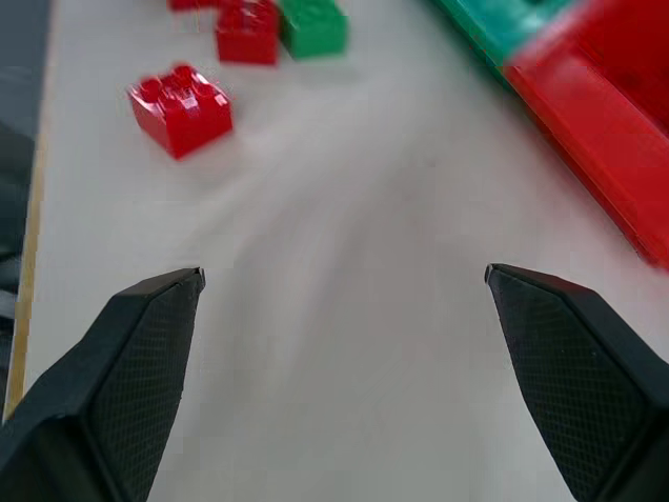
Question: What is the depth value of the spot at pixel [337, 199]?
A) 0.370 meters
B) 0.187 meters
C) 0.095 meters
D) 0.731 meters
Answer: B

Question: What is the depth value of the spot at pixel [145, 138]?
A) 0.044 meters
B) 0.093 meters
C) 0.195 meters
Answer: C

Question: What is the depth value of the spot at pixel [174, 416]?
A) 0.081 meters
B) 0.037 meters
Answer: A

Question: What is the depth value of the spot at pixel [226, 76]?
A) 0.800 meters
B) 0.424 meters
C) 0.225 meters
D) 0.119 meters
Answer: C

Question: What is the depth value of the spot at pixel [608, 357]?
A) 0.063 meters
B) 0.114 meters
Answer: A

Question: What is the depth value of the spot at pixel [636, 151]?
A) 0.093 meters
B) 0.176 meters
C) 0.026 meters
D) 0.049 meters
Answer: B

